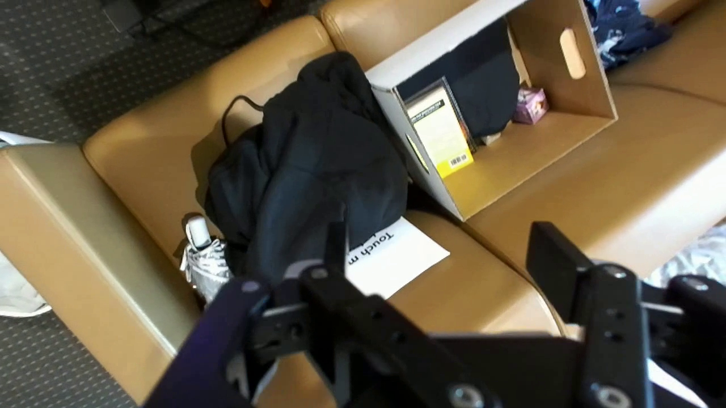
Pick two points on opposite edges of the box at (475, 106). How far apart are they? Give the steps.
Actual size ≈ 41.1 cm
Edges: (407, 151), (591, 33)
Apparent size = √((591 − 407)² + (151 − 33)²) = 219 px
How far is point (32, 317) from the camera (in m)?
1.150
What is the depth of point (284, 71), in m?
0.910
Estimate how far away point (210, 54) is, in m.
1.252
